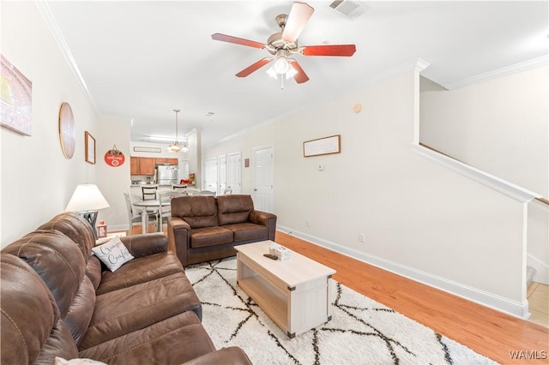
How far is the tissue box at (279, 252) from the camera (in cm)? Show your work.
Endpoints: (269, 247), (290, 256)
Real size ≈ 23.4 cm
Size in the image = √((290 − 269)² + (256 − 247)²) = 23 px
Focal length ≈ 230 px
Depth = focal length × real size ÷ size in the image = 230 × 23.4 ÷ 23 = 234.0 cm
